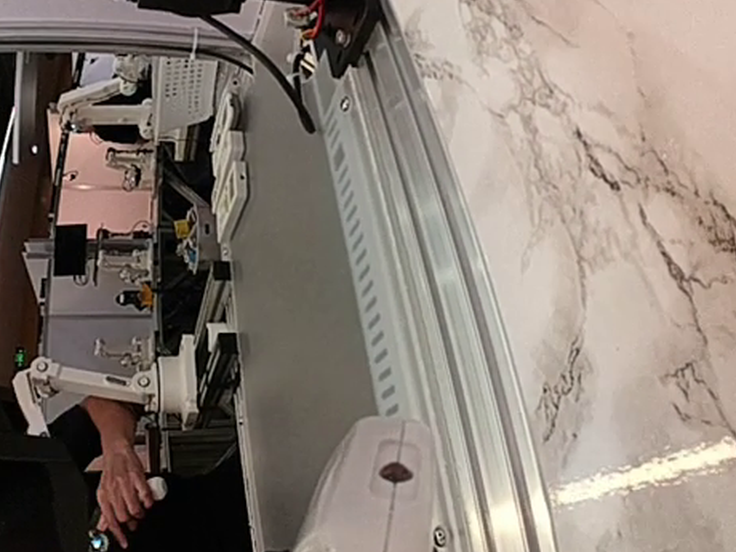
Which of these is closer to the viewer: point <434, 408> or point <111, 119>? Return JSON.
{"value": "point <434, 408>"}
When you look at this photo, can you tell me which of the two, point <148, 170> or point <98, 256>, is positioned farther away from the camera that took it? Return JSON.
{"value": "point <148, 170>"}
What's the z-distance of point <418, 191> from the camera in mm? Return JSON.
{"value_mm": 286}
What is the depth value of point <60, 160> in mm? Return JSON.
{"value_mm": 3466}
